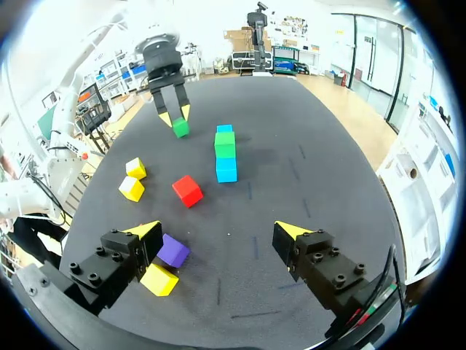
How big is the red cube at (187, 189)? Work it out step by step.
Real size ≈ 4.2 cm
Edge pixels: (180, 179), (196, 202)
Size in the image = √((196 - 180)² + (202 - 179)²) = 28 px
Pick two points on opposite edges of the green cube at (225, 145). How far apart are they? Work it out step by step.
Real size ≈ 2.9 cm
Edge pixels: (214, 145), (234, 145)
Size in the image = 234 - 214 = 20 px
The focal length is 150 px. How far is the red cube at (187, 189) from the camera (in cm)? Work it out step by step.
Depth = focal length × real size / size in the image = 150 × 4.2 / 28 = 22.5 cm
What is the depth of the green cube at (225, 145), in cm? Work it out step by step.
Depth = focal length × real size / size in the image = 150 × 2.9 / 20 = 21.8 cm
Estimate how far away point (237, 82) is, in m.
0.570
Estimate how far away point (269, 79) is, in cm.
57.8
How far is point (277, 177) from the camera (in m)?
0.241
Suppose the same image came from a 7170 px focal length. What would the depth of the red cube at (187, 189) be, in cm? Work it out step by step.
Depth = focal length × real size / size in the image = 7170 × 4.2 / 28 = 1075.5 cm
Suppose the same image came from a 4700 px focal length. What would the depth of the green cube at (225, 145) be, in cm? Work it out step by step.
Depth = focal length × real size / size in the image = 4700 × 2.9 / 20 = 681.5 cm
